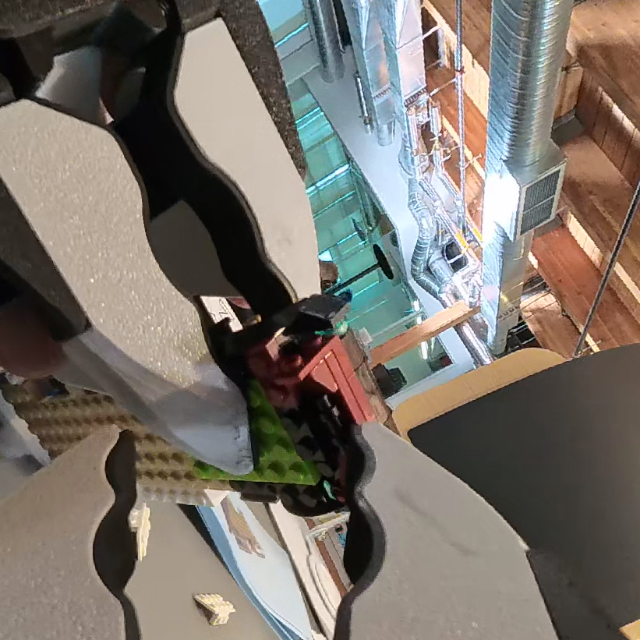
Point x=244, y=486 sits 17 cm from the camera.
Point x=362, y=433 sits 12 cm from the camera.
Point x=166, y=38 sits 16 cm from the camera.
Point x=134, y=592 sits 26 cm from the camera.
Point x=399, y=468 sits 11 cm from the camera.
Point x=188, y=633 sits 29 cm from the camera.
